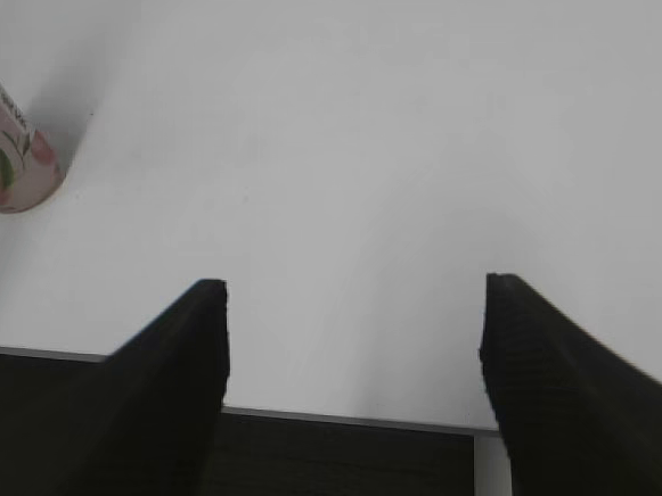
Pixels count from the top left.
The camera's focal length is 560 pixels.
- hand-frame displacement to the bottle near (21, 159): left 230 millimetres, down 63 millimetres, forward 278 millimetres
